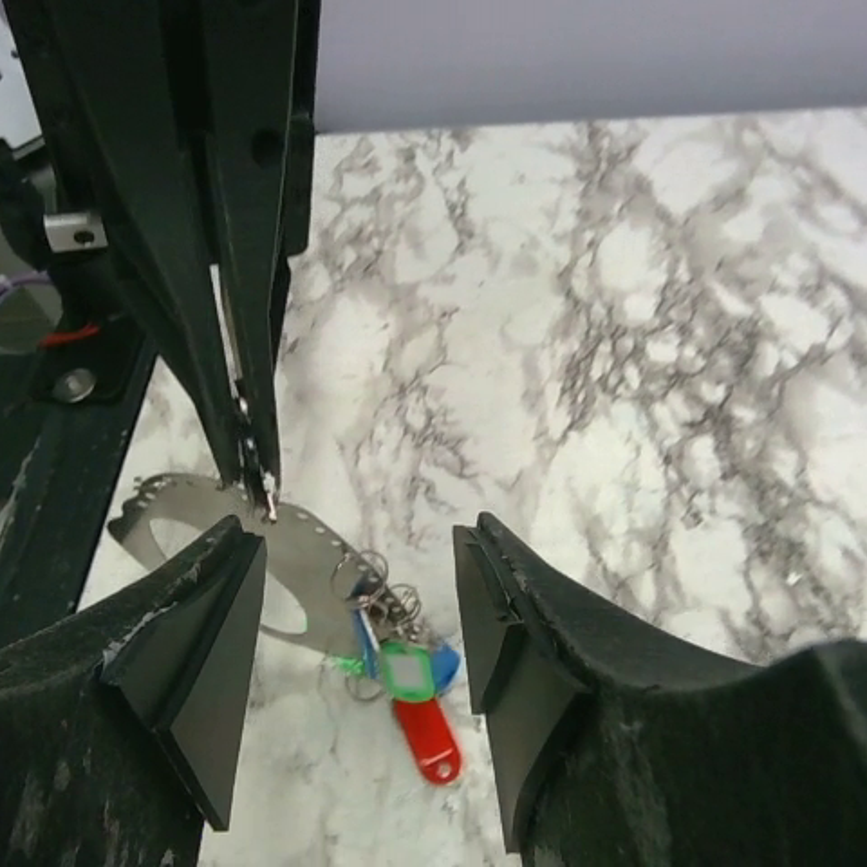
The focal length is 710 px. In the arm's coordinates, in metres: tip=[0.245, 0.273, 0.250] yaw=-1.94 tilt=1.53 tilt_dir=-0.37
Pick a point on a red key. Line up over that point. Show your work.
Red key: at (425, 727)
Where the gripper would land: (401, 782)
Error right in the picture ~ 0.013 m
Error up in the picture ~ 0.023 m
Picture right, in the arm's axes = (cos(yaw), sin(yaw)) = (cos(-1.94), sin(-1.94)) = (-0.361, -0.933)
Picture up, in the arm's axes = (-sin(yaw), cos(yaw)) = (0.933, -0.361)
Move = error right * picture right + error up * picture up = 0.013 * (-0.361, -0.933) + 0.023 * (0.933, -0.361) = (0.017, -0.020) m
New position = tip + move = (0.245, 0.273) + (0.017, -0.020) = (0.262, 0.253) m
Distance to move = sqrt(0.017**2 + (-0.020)**2) = 0.026 m
Already lined up (within 0.02 m)? 0.026 >= 0.02, so no
